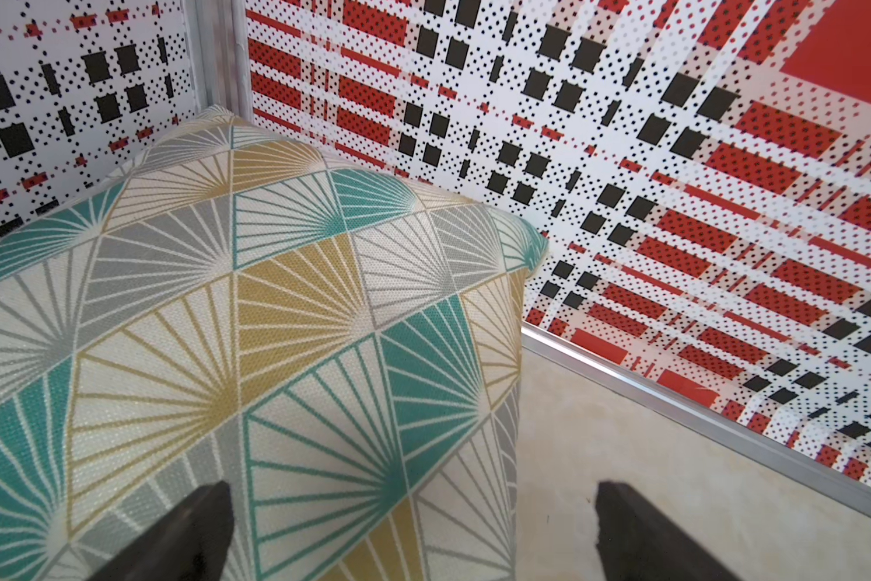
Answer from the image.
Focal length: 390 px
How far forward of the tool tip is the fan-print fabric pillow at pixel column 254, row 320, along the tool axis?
Roughly 10.5 cm
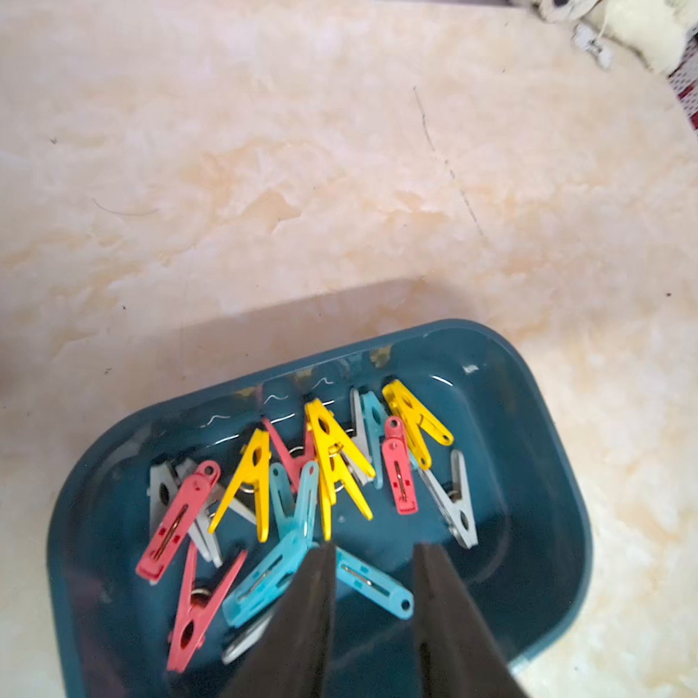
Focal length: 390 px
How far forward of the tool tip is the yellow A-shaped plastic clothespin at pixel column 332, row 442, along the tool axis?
Roughly 11.8 cm
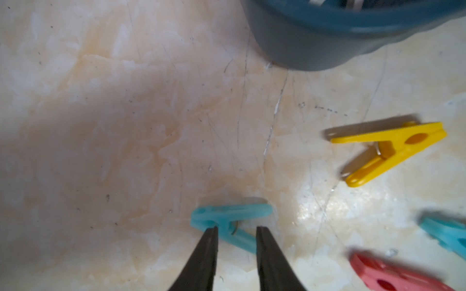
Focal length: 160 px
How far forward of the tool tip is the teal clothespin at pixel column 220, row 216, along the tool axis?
Roughly 1.7 cm
